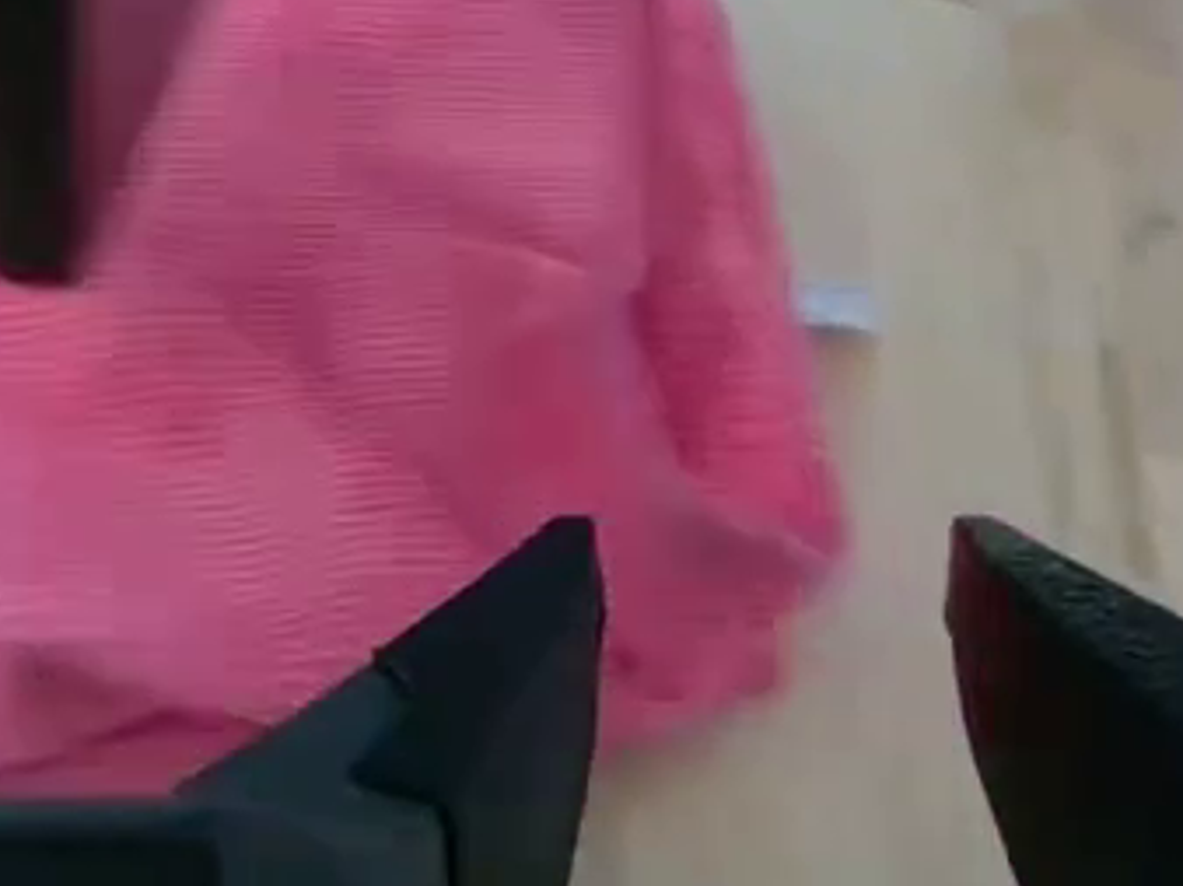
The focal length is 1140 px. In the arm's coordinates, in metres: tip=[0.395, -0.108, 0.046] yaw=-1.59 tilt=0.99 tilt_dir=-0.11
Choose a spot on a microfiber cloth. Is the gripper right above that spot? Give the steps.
Microfiber cloth: pixel (29, 530)
Spot straight below the gripper: (702, 763)
Offset right in the picture ≈ -0.087 m
Offset up in the picture ≈ 0.019 m
Picture right, in the arm's axes = (cos(yaw), sin(yaw)) = (cos(-1.59), sin(-1.59)) = (-0.019, -1.000)
Picture up, in the arm's axes = (-sin(yaw), cos(yaw)) = (1.000, -0.019)
Move = offset right * picture right + offset up * picture up = -0.087 * (-0.019, -1.000) + 0.019 * (1.000, -0.019) = (0.021, 0.087) m
Goal = tip + move = (0.395, -0.108) + (0.021, 0.087) = (0.416, -0.021) m
Length of the move = sqrt(0.021^2 + 0.087^2) = 0.089 m
Lined up (within 0.02 m)? 0.089 >= 0.02, so no
